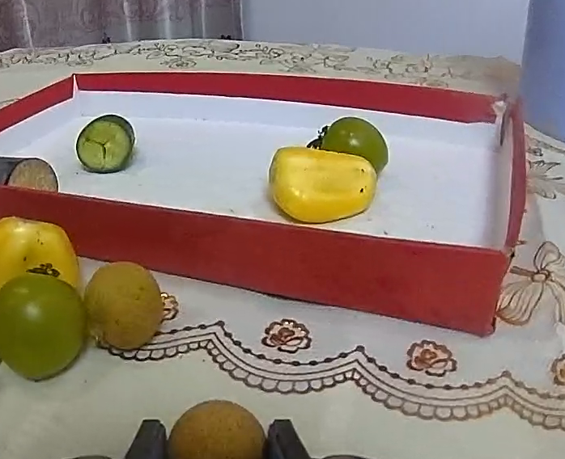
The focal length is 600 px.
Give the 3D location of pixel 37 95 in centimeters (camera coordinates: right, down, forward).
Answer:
(-17.5, -10.1, 40.6)

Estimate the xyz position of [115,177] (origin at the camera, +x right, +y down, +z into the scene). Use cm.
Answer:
(-9.6, -3.1, 33.8)

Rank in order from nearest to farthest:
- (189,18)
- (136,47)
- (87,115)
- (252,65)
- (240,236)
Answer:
1. (240,236)
2. (87,115)
3. (252,65)
4. (136,47)
5. (189,18)

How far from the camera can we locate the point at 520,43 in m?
1.026

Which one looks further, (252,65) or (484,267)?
(252,65)

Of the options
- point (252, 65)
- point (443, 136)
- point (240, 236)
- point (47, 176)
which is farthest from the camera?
point (252, 65)

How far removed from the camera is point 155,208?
9.01 inches

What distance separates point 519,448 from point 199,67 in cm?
48.5

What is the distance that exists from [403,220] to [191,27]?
1.228 m

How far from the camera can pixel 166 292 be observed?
9.42 inches

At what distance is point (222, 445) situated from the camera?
128mm

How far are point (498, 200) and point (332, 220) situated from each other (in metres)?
0.089

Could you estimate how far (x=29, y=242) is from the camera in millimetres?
211

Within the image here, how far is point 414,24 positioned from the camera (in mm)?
1151

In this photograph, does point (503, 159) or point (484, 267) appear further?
point (503, 159)

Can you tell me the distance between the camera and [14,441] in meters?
0.168

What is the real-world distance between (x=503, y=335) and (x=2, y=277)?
7.43 inches

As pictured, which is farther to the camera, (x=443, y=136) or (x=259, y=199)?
(x=443, y=136)

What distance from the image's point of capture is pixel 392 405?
0.607 ft

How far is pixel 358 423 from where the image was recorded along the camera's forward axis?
17.9 centimetres

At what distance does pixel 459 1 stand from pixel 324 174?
0.943m

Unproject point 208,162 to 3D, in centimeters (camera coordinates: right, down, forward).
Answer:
(-4.3, -4.0, 35.4)

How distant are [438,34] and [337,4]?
0.244 meters
